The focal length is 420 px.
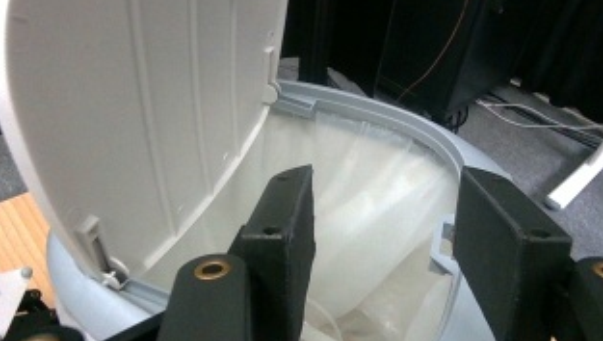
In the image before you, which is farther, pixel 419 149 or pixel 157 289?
pixel 419 149

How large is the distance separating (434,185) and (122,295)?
184 millimetres

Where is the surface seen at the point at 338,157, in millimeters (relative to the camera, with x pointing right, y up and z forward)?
(26, 9, 293)

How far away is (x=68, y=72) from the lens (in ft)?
0.380

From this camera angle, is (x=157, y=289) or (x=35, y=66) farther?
(x=157, y=289)

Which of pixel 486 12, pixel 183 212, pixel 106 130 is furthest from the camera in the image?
pixel 486 12

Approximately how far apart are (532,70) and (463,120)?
1.673ft

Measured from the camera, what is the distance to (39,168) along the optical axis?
115mm

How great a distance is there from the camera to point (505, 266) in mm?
75

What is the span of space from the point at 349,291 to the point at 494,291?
0.890 ft

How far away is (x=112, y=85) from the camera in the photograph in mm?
137

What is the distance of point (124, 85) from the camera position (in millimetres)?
142

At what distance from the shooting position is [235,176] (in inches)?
12.14

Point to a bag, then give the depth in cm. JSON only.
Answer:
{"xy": [370, 203], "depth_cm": 30.3}

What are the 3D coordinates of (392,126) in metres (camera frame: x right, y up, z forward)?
(0.057, 0.028, 0.259)

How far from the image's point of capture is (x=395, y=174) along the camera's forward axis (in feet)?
0.916

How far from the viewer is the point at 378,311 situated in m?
0.338

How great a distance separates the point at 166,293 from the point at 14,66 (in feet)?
0.303
